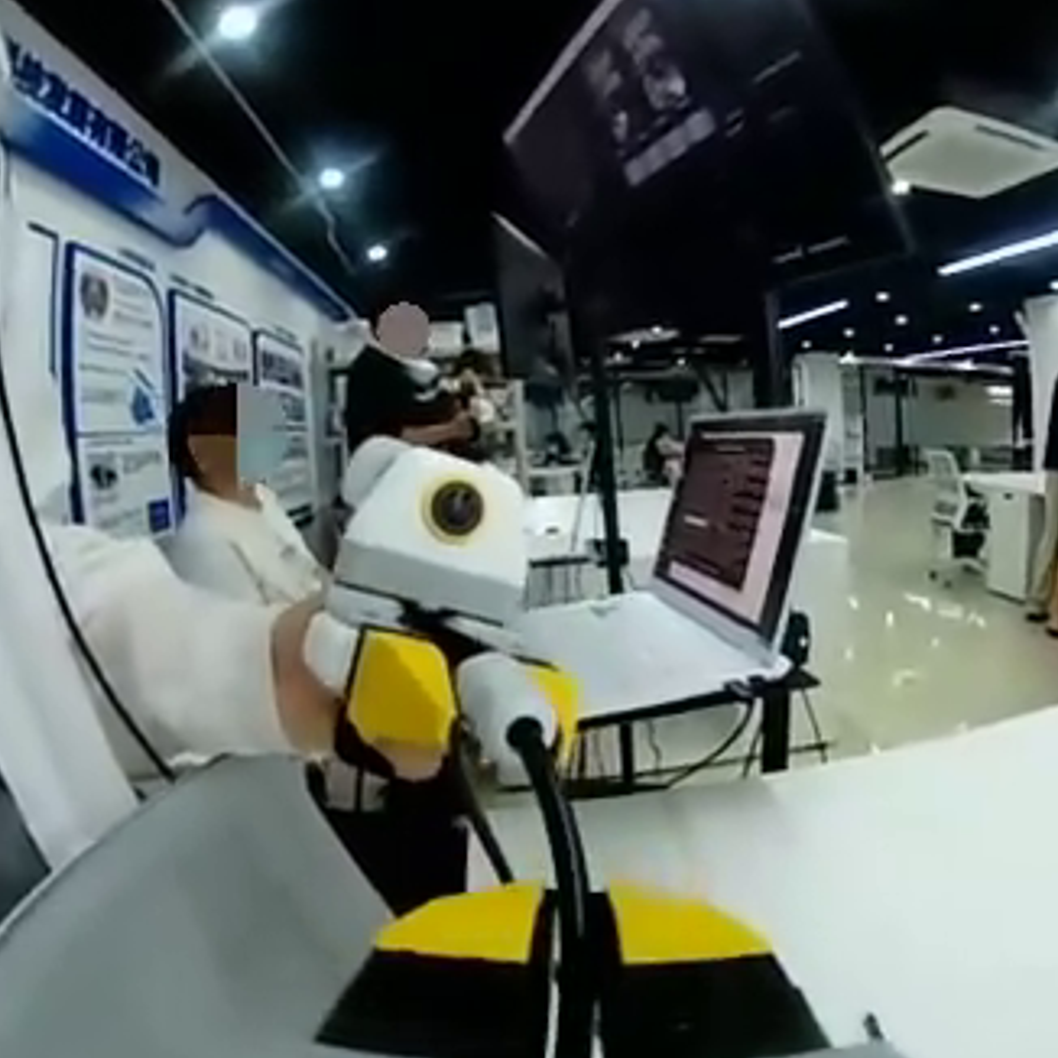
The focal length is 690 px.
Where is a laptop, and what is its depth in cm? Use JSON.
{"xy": [666, 644], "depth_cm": 72.2}
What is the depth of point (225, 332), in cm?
257.1
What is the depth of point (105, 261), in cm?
166.9
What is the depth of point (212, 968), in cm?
25.3
